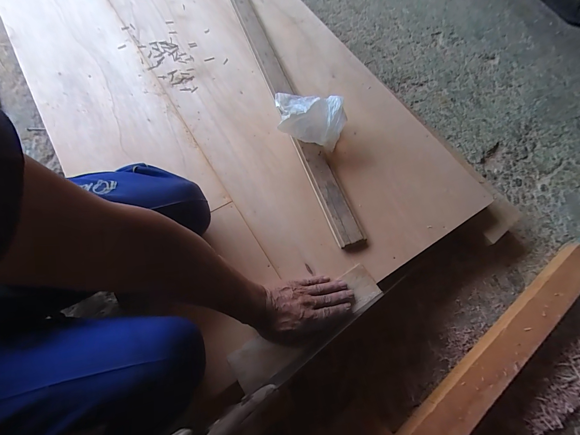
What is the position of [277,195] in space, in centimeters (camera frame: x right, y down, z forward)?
(-2.5, -4.3, 56.9)

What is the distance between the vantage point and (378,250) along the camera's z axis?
543 millimetres

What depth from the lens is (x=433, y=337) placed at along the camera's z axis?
573mm

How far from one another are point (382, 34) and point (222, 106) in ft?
2.149

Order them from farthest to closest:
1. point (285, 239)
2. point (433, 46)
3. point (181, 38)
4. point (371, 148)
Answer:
1. point (433, 46)
2. point (181, 38)
3. point (371, 148)
4. point (285, 239)

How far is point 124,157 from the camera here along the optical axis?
1.986 feet

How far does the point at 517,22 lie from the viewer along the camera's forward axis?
102.0 centimetres

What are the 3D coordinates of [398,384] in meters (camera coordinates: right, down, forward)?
(0.201, 0.310, 0.522)

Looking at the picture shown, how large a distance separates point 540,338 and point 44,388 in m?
0.760

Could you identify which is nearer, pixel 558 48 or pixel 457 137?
pixel 457 137

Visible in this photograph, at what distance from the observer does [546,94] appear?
0.877 m

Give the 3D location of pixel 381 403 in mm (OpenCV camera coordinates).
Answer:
(162, 330, 500)

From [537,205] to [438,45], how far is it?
0.608 meters

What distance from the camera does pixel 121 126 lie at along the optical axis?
61.8 cm

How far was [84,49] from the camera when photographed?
2.294 ft

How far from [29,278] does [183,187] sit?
27.6 centimetres

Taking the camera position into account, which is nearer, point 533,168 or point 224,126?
point 224,126

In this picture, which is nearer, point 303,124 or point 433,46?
point 303,124

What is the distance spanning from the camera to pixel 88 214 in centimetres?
21.6

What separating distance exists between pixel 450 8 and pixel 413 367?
1.219 metres

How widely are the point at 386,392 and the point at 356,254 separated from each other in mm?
254

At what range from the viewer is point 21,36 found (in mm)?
703

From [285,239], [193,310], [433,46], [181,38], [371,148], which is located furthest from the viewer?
[433,46]
